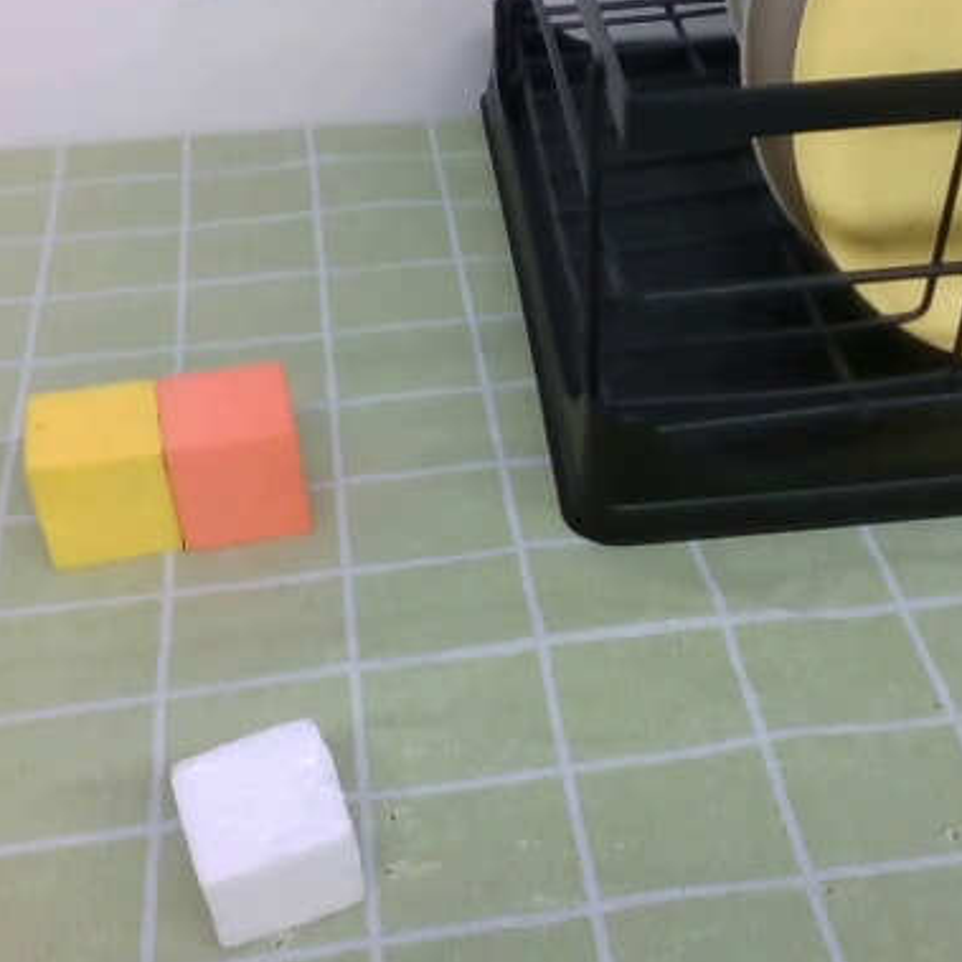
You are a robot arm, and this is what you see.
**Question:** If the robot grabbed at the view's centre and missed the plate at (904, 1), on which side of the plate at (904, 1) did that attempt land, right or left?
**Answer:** left

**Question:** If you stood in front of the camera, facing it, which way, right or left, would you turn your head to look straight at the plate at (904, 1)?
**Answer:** left

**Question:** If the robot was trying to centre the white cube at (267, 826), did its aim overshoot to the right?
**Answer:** yes

